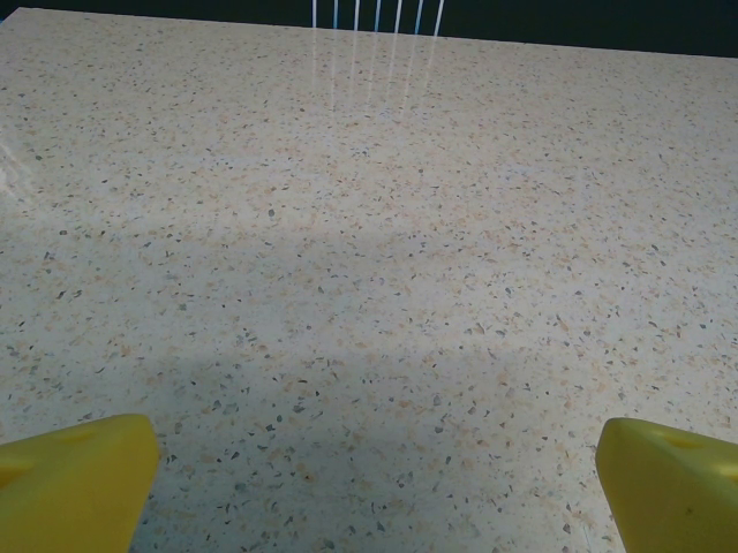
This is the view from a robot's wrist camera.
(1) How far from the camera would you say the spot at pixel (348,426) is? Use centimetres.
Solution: 16.7 centimetres
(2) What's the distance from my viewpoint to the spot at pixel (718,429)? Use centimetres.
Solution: 18.0 centimetres
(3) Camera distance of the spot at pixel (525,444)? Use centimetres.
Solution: 16.8 centimetres
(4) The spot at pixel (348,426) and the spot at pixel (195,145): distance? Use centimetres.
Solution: 19.5 centimetres
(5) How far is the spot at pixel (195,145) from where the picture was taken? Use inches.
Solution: 10.6 inches
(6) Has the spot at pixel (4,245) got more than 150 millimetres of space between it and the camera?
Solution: yes
